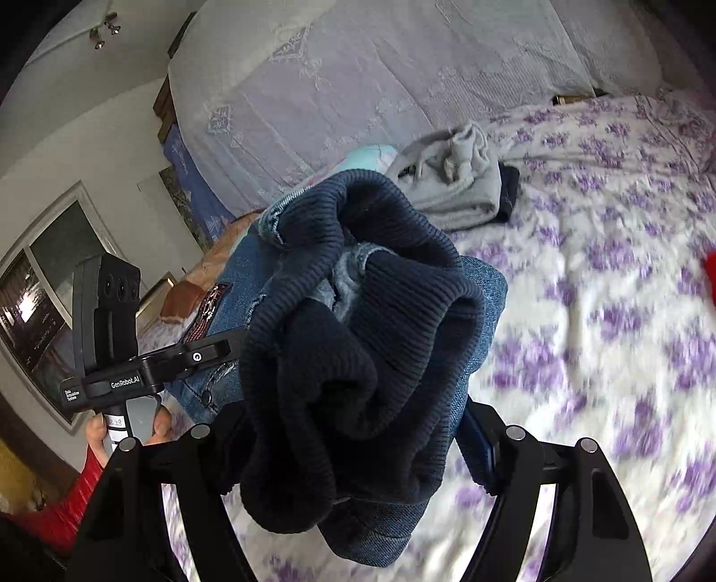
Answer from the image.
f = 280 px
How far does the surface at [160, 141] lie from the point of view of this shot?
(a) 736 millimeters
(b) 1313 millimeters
(b)
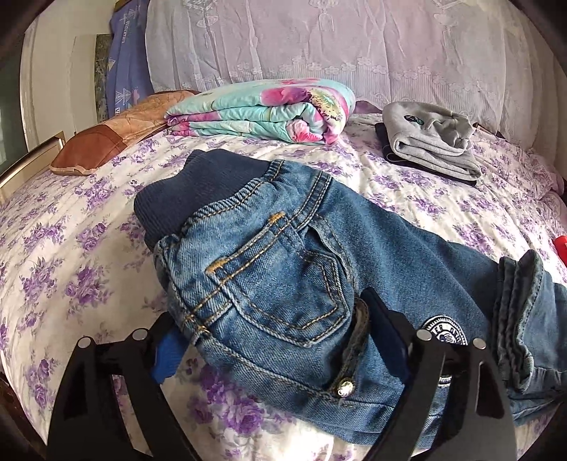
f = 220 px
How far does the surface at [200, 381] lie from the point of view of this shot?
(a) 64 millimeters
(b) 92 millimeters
(b)
